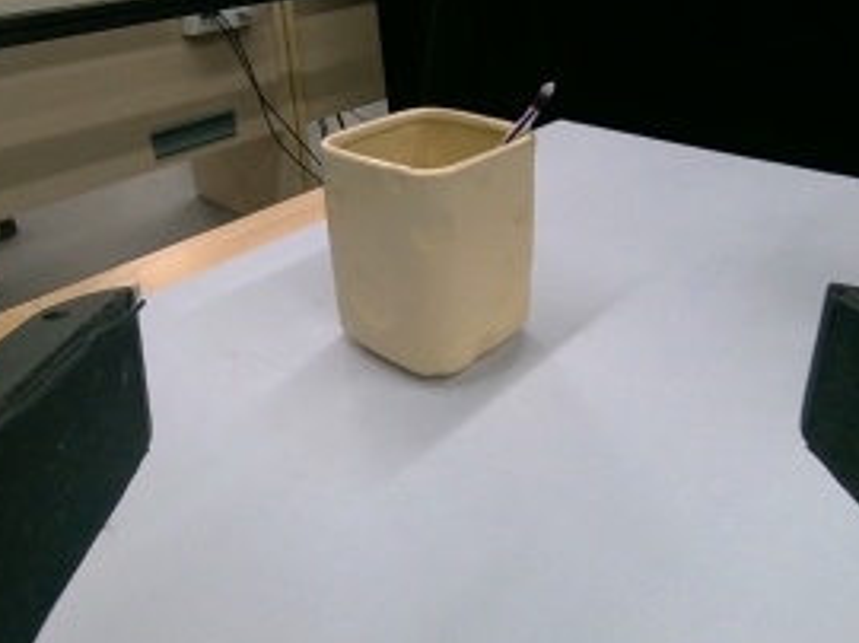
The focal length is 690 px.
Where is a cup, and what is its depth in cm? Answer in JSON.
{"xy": [427, 192], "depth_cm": 28.2}
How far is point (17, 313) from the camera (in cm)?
46.1
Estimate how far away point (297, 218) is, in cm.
56.5
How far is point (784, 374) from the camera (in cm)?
32.3
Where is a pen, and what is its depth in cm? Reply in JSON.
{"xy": [526, 125], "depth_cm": 31.9}
